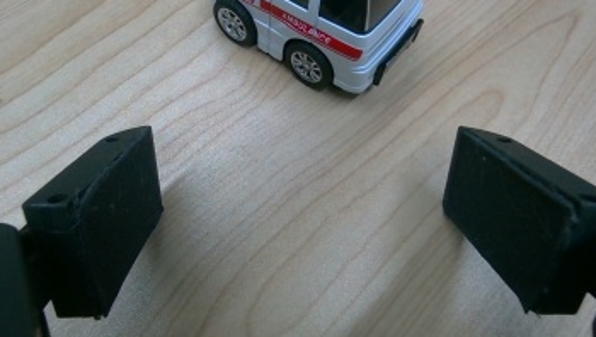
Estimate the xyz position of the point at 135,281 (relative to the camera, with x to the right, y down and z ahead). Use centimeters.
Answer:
(-4.2, 2.9, 9.4)

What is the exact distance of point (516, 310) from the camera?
0.097 meters

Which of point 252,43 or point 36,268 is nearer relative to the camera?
point 36,268

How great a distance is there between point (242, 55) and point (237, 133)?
2.9cm

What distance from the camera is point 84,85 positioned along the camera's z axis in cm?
11.5

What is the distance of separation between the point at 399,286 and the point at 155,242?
6.5 centimetres

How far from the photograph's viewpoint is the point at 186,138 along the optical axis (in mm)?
110

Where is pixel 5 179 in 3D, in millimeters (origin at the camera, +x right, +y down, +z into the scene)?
(-84, 3, 102)

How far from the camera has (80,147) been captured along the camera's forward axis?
10.7 cm

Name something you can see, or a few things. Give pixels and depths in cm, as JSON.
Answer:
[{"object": "ambulance", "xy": [317, 11], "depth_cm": 9.7}]

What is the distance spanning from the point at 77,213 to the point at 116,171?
0.014m

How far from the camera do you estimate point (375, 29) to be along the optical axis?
9.7 cm

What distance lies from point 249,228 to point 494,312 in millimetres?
67

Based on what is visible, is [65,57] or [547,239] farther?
[65,57]

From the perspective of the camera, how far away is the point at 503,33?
5.21 inches

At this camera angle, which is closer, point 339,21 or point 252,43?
point 339,21

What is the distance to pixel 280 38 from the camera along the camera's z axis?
0.112 metres

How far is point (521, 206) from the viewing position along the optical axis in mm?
73
